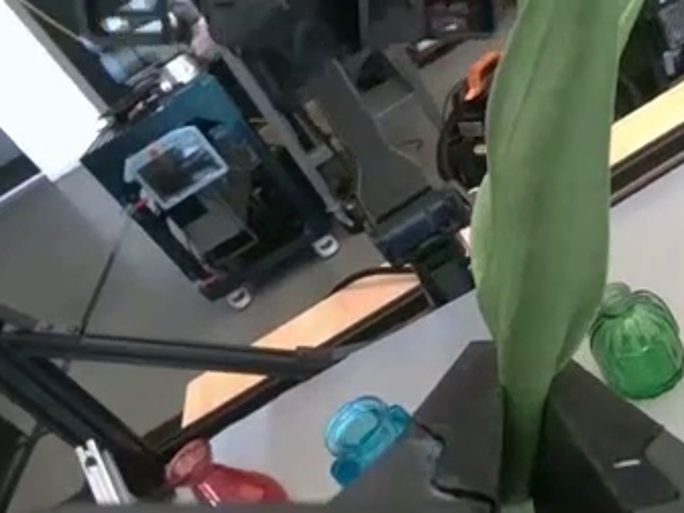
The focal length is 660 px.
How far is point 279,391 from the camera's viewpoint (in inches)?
27.76

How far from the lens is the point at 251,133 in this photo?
2687mm

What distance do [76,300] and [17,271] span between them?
0.978 metres

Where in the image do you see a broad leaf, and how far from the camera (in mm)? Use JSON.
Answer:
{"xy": [544, 147], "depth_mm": 85}

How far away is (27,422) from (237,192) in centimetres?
142.9

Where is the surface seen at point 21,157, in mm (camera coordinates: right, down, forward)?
(-2009, -633, 4593)

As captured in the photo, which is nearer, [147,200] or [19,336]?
[19,336]

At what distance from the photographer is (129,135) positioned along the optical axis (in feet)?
8.456

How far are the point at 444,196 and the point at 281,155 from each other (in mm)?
2254

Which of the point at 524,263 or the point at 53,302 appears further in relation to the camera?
the point at 53,302

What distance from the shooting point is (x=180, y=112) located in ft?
8.420

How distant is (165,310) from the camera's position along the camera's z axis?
3259mm

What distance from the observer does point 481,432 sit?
0.071 metres

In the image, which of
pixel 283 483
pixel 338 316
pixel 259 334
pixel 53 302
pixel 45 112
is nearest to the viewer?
pixel 283 483

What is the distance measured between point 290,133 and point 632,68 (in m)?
1.357

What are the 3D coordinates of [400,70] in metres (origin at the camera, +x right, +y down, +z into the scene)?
(0.275, -0.859, 3.030)

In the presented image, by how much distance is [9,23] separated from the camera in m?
4.229

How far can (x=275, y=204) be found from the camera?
9.427ft
